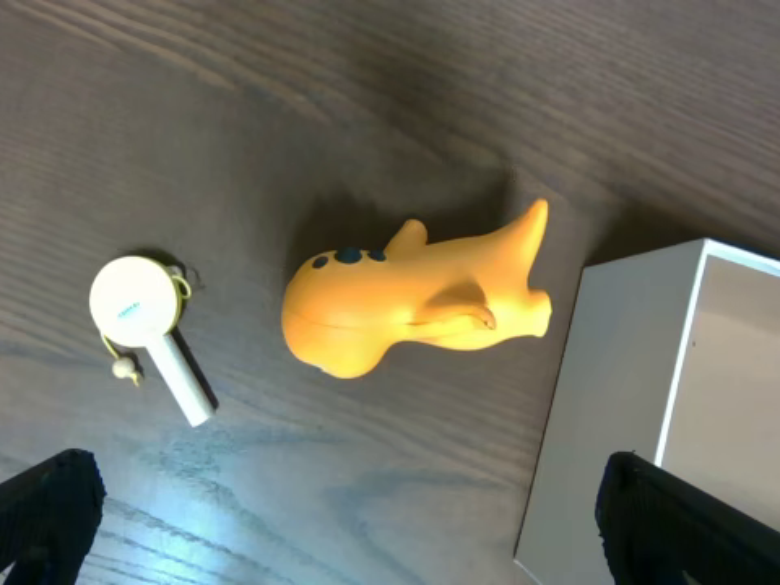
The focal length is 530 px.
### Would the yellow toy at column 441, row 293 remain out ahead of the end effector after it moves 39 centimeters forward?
No

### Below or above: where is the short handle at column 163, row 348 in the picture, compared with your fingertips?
Above

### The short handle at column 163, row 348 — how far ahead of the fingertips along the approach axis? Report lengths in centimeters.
17.8 centimeters

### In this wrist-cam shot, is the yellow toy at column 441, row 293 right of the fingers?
Yes

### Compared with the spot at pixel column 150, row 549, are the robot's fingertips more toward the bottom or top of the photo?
Top

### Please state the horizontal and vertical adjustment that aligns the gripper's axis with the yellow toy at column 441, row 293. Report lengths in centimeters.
Right: 4.9 centimeters / down: 4.1 centimeters

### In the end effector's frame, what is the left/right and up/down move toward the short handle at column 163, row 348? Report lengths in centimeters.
Left: 9.9 centimeters / down: 8.4 centimeters

